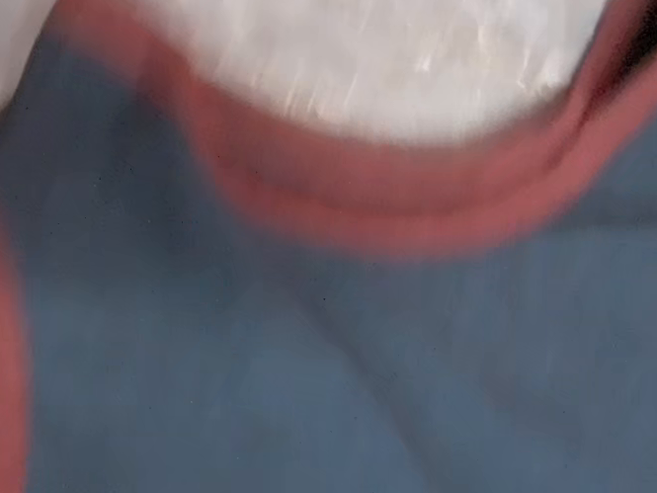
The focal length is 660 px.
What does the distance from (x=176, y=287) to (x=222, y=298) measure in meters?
0.017

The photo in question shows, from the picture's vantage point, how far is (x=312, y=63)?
0.846ft

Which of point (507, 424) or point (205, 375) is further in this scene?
point (507, 424)

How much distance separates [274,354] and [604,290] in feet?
0.457

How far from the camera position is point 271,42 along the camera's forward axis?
25.2 centimetres

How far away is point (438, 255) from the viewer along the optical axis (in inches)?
10.47

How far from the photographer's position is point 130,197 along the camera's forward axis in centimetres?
21.9

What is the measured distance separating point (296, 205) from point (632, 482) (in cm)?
16.9

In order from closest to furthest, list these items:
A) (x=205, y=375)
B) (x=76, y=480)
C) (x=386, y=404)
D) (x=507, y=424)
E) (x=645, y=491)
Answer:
(x=76, y=480), (x=205, y=375), (x=386, y=404), (x=507, y=424), (x=645, y=491)

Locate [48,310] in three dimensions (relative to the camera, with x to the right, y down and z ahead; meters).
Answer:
(-0.090, 0.019, 0.201)

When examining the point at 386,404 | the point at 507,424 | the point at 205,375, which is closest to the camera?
the point at 205,375

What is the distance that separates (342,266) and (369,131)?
48 mm

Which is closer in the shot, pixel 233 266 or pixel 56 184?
pixel 56 184

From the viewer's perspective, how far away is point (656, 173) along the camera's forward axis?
0.315 metres

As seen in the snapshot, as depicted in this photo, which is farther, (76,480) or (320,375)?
(320,375)

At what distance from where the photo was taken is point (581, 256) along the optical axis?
293 mm

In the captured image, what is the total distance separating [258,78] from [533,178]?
0.373 ft

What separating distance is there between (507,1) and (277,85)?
0.102m

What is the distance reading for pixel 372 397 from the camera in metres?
0.244

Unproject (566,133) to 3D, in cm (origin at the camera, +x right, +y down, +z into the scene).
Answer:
(8.7, -3.8, 29.9)

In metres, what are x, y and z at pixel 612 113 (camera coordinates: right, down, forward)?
(0.106, -0.046, 0.310)

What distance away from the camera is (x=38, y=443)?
192 mm

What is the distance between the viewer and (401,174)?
26.5 cm
